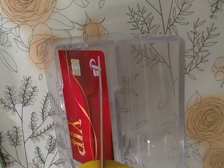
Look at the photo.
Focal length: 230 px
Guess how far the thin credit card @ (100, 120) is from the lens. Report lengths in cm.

13.9 centimeters

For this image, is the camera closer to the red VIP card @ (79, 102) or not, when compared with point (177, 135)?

yep

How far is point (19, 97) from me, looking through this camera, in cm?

17.7 centimeters

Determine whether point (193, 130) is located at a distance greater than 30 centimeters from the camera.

nope

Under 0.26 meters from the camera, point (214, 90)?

yep

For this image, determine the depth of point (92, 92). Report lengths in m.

0.138 meters

